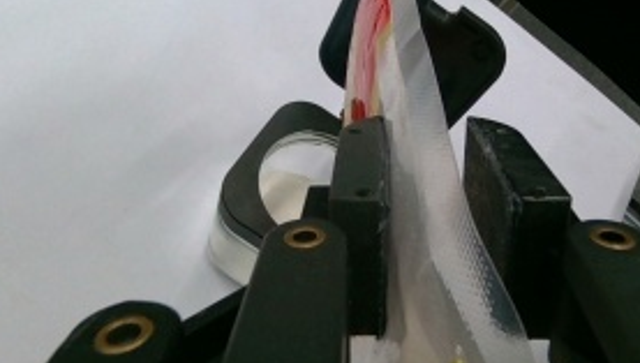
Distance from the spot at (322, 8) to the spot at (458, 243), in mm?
~339 millimeters
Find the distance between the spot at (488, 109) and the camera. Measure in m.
~0.390 meters
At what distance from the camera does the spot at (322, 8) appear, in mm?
~385 millimeters
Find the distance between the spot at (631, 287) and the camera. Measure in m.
~0.061 meters
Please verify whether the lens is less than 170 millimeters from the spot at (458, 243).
yes
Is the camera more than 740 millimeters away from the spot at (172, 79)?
no
